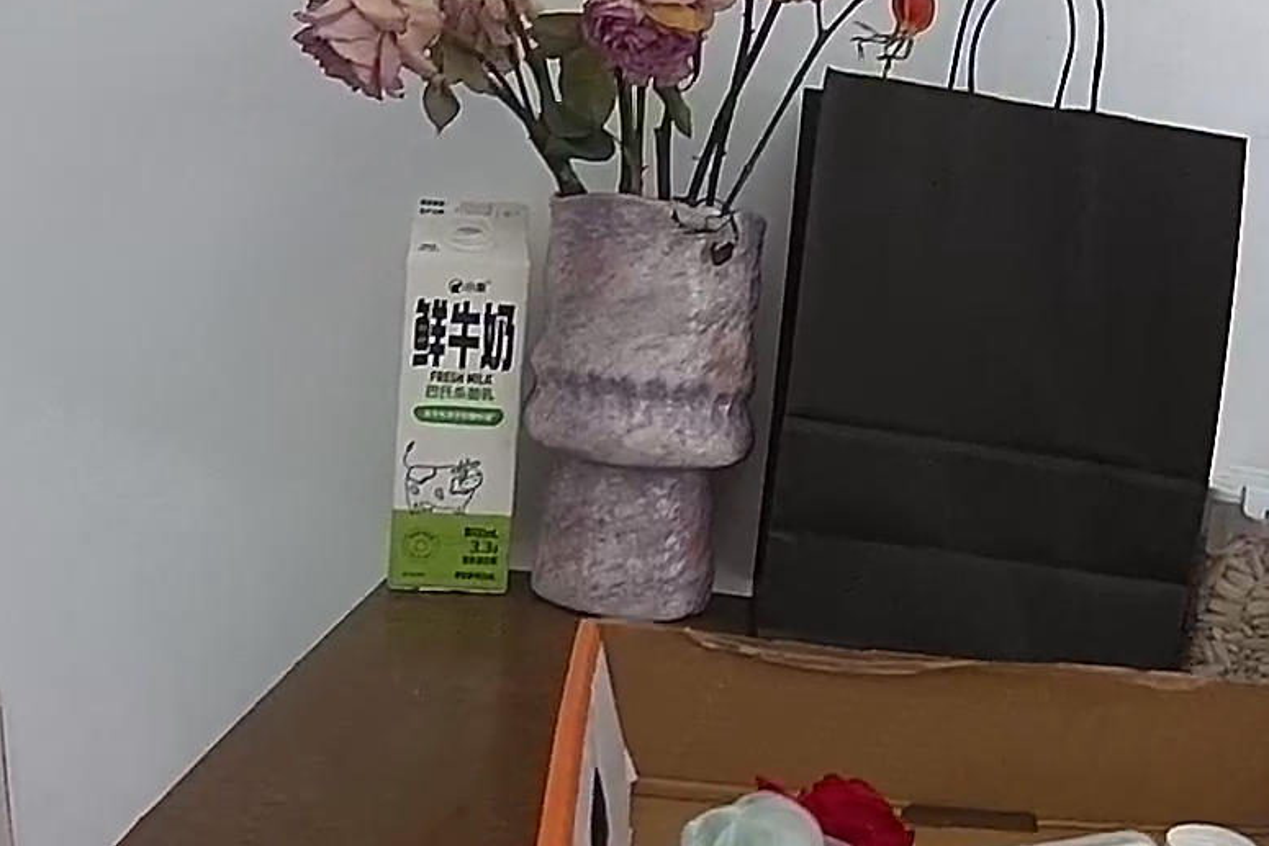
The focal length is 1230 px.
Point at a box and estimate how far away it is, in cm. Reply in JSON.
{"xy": [470, 249], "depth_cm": 69.0}
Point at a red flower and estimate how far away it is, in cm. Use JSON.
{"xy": [852, 810], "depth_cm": 36.5}
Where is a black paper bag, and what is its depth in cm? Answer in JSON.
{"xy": [1006, 285], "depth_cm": 63.9}
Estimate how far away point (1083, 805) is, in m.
0.472
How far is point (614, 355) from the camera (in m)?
0.665
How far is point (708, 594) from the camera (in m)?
0.741
